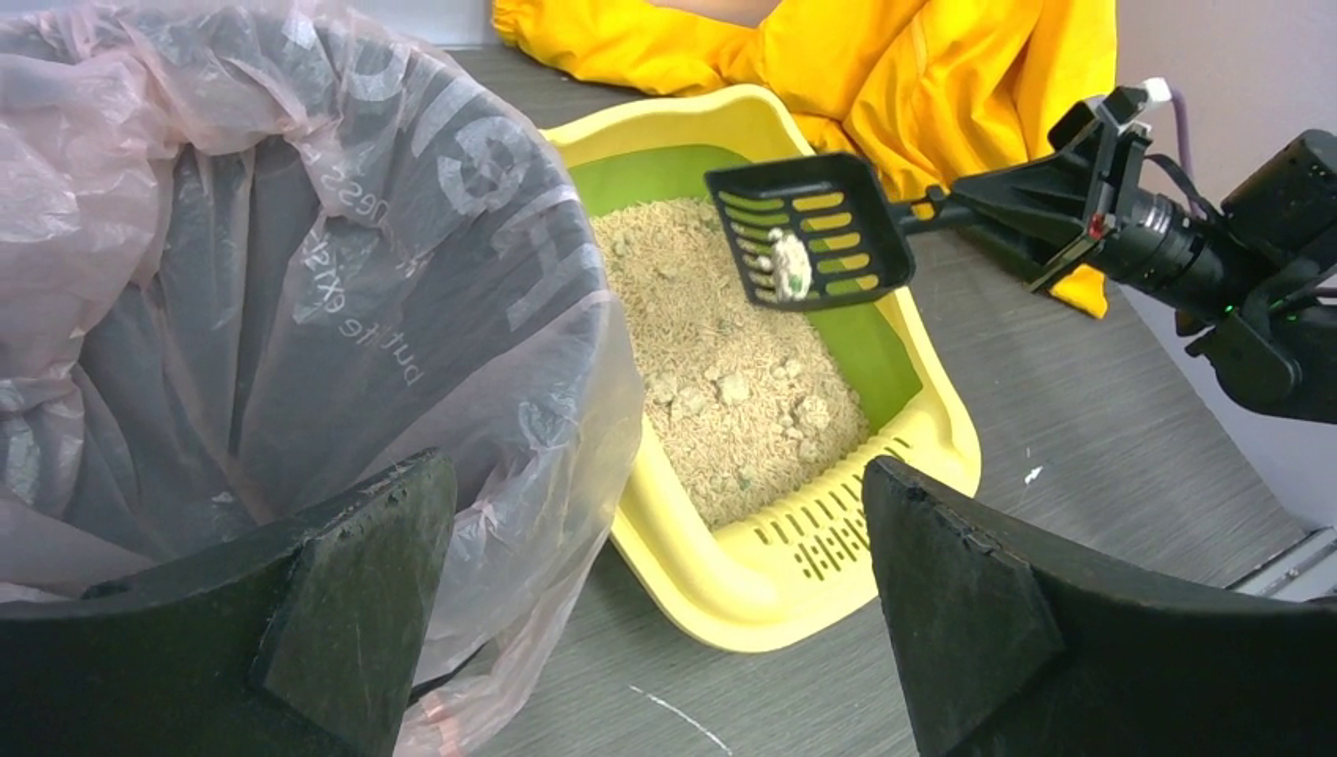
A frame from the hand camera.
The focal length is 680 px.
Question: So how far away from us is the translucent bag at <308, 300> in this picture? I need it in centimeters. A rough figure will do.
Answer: It's 28 centimeters away.

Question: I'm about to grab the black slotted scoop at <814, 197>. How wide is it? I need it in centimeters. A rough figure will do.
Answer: It measures about 11 centimeters.

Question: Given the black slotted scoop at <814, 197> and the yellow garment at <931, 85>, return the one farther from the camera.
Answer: I think the yellow garment.

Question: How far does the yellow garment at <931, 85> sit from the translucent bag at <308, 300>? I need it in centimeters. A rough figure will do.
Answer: That's roughly 61 centimeters.

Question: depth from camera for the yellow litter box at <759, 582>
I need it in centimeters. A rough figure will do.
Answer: Around 37 centimeters.

